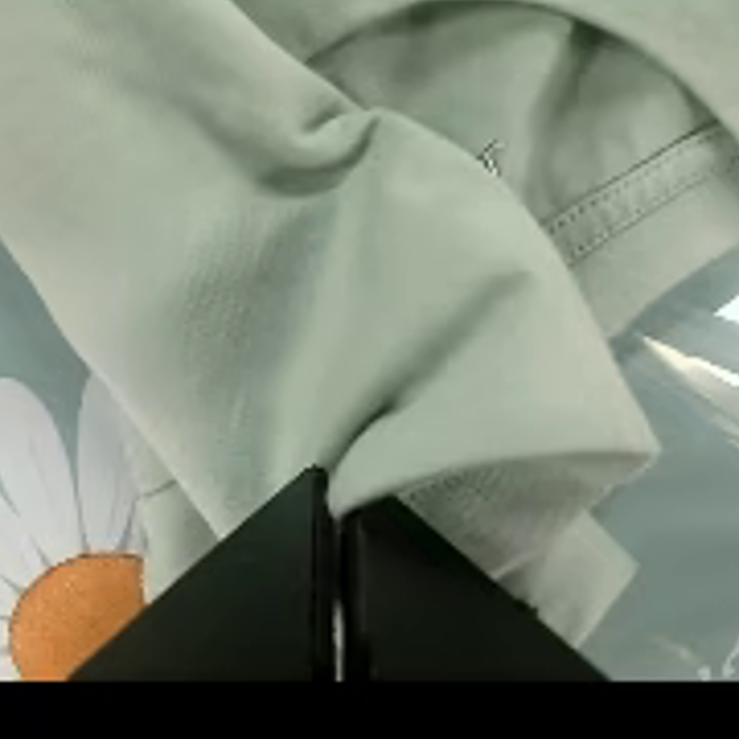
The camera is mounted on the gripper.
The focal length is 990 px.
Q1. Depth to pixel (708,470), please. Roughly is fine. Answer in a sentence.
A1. Looking through the camera, pixel (708,470) is about 10 in away.

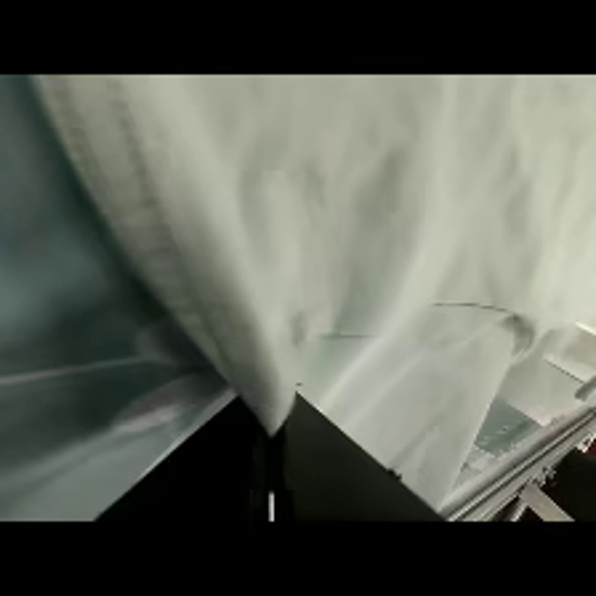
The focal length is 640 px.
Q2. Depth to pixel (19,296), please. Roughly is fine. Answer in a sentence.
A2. Looking through the camera, pixel (19,296) is about 4 in away.

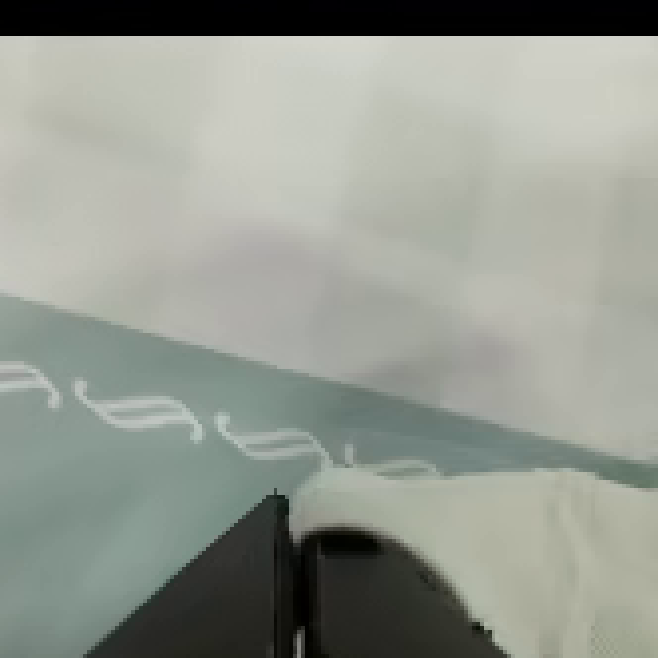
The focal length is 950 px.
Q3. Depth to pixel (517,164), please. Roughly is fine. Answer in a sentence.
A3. Looking through the camera, pixel (517,164) is about 11 in away.

